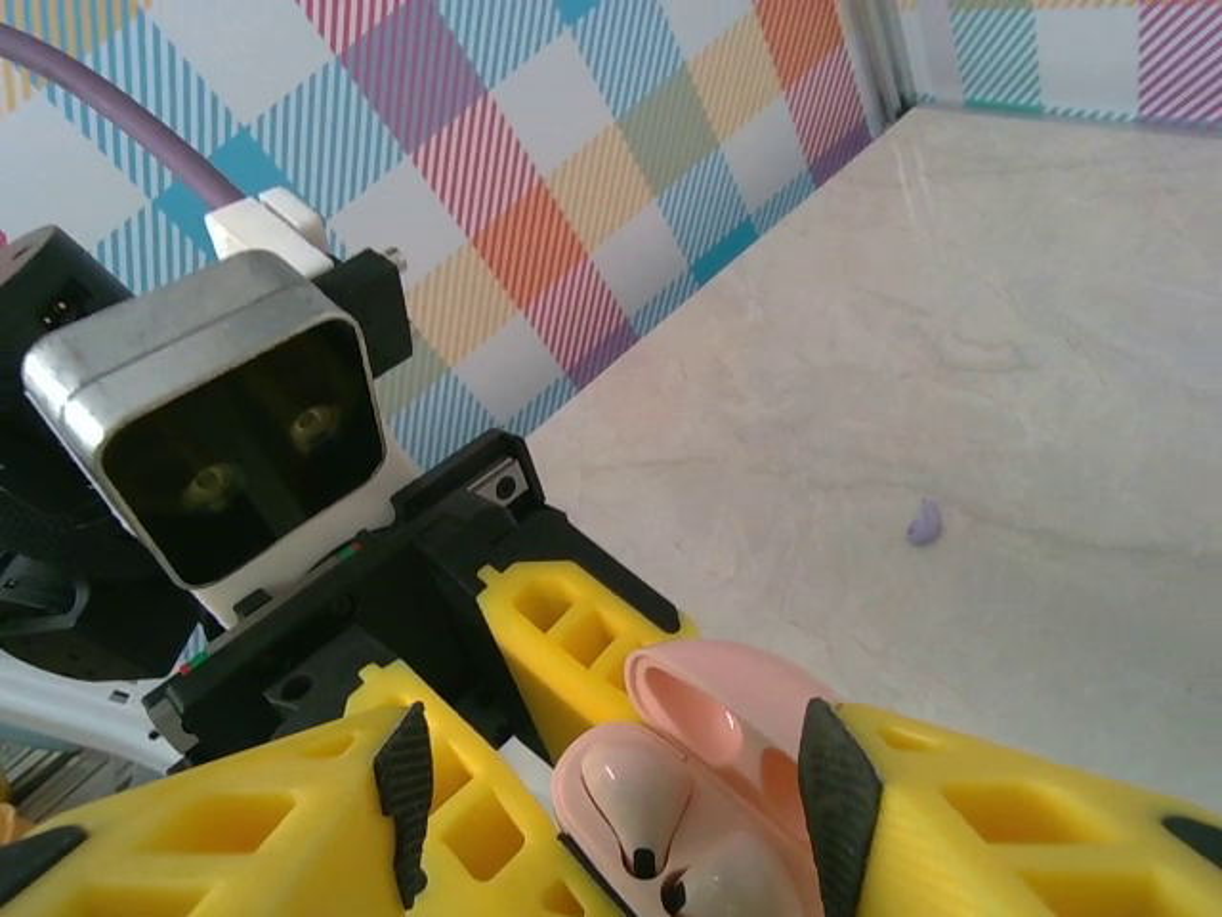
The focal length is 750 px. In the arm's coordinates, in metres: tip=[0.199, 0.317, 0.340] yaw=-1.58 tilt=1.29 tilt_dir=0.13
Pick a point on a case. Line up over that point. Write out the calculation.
Case: at (697, 822)
Going straight down, the gripper lands at: (683, 807)
Error right in the image ~ 0.001 m
Error up in the image ~ -0.002 m
Image right, in the arm's axes = (cos(yaw), sin(yaw)) = (cos(-1.58), sin(-1.58)) = (-0.009, -1.000)
Image up, in the arm's axes = (-sin(yaw), cos(yaw)) = (1.000, -0.009)
Move = error right * image right + error up * image up = 0.001 * (-0.009, -1.000) + (-0.002) * (1.000, -0.009) = (-0.002, -0.001) m
New position = tip + move = (0.199, 0.317) + (-0.002, -0.001) = (0.197, 0.316) m
Length of the move = sqrt((-0.002)**2 + (-0.001)**2) = 0.002 m
Lined up to begin with (within 0.02 m)? 0.002 < 0.02, so yes
